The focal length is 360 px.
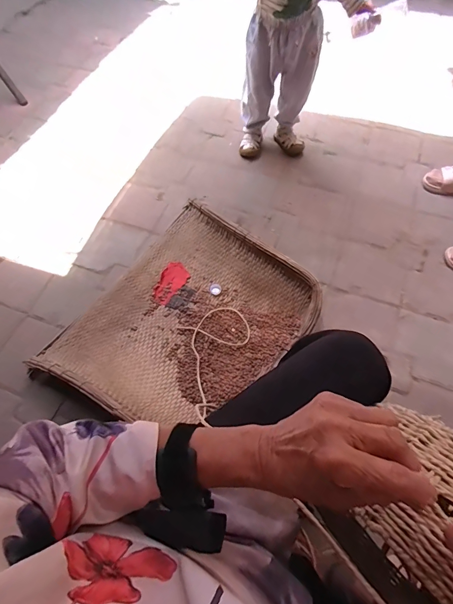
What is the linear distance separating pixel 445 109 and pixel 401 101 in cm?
19.9

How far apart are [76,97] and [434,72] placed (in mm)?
1786

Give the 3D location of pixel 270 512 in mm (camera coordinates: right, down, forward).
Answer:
(46, 220, 387)

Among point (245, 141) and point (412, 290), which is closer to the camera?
point (412, 290)

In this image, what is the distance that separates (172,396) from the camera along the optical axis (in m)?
0.911

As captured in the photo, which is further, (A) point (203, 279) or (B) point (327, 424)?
(A) point (203, 279)

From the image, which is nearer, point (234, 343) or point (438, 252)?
point (234, 343)

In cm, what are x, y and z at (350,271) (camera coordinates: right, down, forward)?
(39.8, -9.8, 116.3)

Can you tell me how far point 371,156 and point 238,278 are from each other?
0.843m

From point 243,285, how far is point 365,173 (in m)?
0.738

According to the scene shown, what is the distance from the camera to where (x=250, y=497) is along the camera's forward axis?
0.385 metres

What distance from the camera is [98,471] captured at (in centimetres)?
31.6

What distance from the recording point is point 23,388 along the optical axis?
96.1cm

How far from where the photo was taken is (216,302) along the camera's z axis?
1066 mm

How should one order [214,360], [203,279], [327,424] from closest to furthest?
[327,424]
[214,360]
[203,279]

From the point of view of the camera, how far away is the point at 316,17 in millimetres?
1073

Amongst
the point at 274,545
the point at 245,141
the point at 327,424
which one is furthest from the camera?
the point at 245,141

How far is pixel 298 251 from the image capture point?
119.5 centimetres

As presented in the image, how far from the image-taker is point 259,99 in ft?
4.135

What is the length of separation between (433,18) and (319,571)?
2637 mm

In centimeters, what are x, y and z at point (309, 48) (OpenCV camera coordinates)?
(26.6, -81.5, 113.4)

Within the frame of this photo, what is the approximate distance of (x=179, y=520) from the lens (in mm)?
317

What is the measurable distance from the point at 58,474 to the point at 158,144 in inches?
55.43
